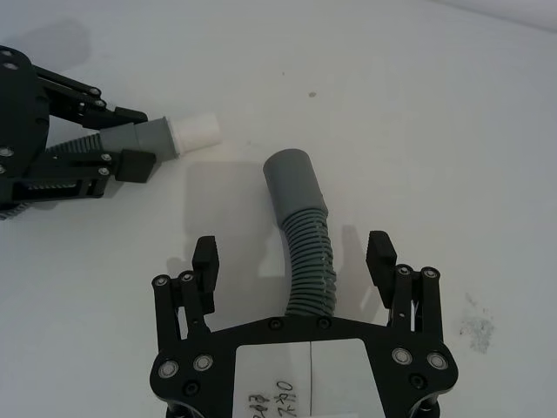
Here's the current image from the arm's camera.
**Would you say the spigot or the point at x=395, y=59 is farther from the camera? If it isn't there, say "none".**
point at x=395, y=59

